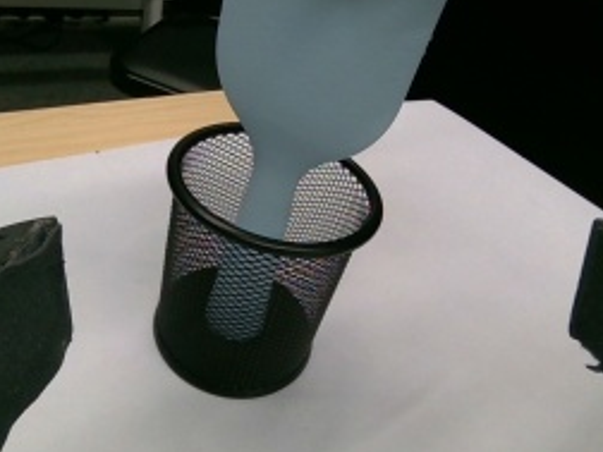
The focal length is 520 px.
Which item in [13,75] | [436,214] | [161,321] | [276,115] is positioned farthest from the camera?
[13,75]

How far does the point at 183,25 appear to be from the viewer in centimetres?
117.5

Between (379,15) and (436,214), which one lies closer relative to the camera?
(379,15)

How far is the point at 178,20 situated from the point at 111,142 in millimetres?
893

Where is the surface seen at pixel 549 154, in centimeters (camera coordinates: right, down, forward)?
(32.5, -9.4, 69.3)

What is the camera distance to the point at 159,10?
1645 mm

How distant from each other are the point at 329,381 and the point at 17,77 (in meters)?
1.705

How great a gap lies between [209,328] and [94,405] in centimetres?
6.2

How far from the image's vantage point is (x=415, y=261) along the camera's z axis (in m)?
0.361

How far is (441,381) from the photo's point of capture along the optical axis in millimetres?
285

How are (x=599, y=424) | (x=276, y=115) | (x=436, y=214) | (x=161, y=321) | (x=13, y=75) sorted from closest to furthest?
(x=276, y=115) < (x=161, y=321) < (x=599, y=424) < (x=436, y=214) < (x=13, y=75)

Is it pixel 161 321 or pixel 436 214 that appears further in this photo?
pixel 436 214

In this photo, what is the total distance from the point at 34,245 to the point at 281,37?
11.7 cm

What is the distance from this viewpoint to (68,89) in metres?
1.627

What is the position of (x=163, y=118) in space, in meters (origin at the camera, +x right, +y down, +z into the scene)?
(-0.122, -0.095, 0.459)

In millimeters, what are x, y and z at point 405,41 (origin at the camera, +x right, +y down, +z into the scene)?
(33, -58, 167)

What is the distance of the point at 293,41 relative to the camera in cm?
16.9

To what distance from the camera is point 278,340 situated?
0.737 ft

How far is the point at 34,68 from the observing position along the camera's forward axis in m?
1.671

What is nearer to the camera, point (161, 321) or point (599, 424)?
point (161, 321)

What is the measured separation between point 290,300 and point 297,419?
71 millimetres

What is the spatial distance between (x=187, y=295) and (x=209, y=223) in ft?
0.154

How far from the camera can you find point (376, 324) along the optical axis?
0.306 metres
